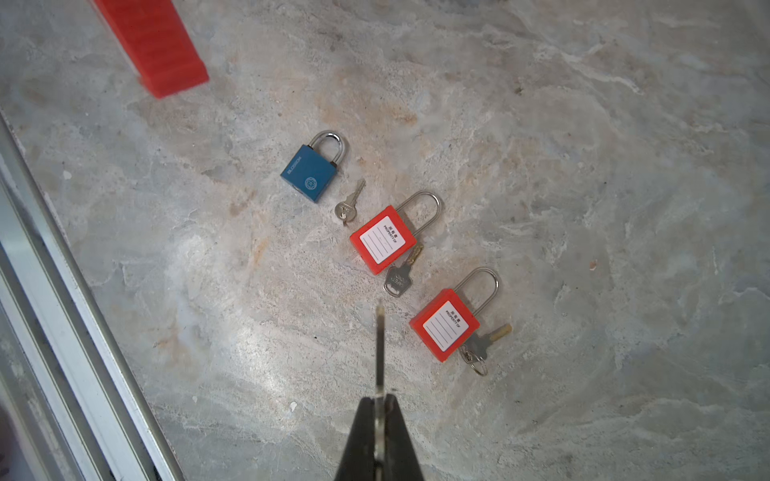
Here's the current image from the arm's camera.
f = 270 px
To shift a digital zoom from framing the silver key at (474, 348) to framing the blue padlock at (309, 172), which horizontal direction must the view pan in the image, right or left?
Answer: Left
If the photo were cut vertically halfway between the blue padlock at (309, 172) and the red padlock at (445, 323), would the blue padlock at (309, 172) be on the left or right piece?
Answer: Left
